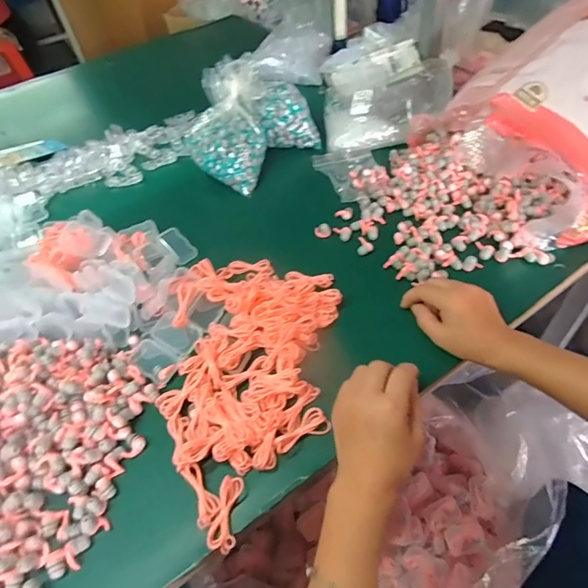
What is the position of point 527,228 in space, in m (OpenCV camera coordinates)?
(0.294, -0.083, 0.536)

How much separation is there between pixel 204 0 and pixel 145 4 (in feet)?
2.533

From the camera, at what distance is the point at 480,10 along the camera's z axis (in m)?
0.760

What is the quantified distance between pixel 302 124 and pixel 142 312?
432mm

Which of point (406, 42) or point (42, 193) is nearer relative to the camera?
point (42, 193)

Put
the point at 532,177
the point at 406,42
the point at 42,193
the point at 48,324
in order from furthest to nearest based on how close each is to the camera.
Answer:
the point at 406,42 → the point at 42,193 → the point at 532,177 → the point at 48,324

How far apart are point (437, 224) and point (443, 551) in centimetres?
47.5

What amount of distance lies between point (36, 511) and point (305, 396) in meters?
0.268

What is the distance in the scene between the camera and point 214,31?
128.7 cm

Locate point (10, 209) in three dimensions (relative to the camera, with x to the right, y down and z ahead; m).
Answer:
(-0.444, -0.133, 0.666)

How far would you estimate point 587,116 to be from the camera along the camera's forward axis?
50.4 cm

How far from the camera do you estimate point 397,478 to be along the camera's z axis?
34.5cm

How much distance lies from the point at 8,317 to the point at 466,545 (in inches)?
26.84

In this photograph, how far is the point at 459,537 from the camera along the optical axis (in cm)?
62.9

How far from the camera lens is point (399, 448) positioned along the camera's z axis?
13.63 inches

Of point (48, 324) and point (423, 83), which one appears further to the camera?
point (423, 83)

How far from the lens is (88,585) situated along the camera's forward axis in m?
0.359

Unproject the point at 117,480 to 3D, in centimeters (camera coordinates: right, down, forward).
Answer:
(-16.7, 17.7, 40.4)

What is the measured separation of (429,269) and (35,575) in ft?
1.635

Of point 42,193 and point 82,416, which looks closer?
point 82,416

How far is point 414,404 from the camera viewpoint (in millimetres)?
376

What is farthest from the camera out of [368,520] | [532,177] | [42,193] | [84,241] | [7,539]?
[42,193]

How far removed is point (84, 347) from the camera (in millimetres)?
472
